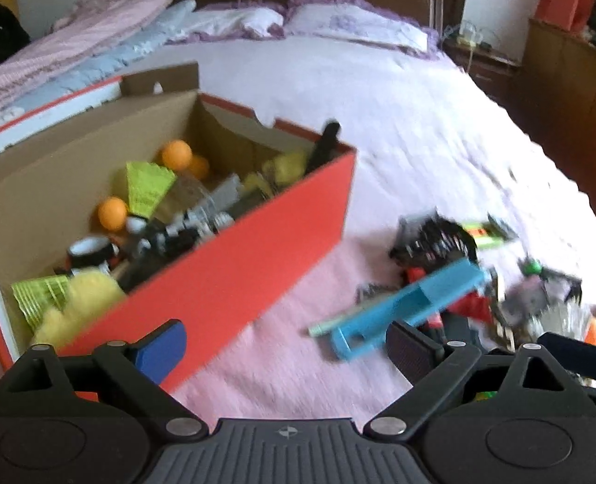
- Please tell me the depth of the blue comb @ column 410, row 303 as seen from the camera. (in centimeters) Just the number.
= 29.9
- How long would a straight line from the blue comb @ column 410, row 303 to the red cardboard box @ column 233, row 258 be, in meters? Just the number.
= 0.163
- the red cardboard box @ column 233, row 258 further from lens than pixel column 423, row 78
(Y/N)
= N
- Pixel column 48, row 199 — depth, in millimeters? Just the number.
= 312
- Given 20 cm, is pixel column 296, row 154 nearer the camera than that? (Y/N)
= N
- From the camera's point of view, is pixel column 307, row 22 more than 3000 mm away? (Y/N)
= N
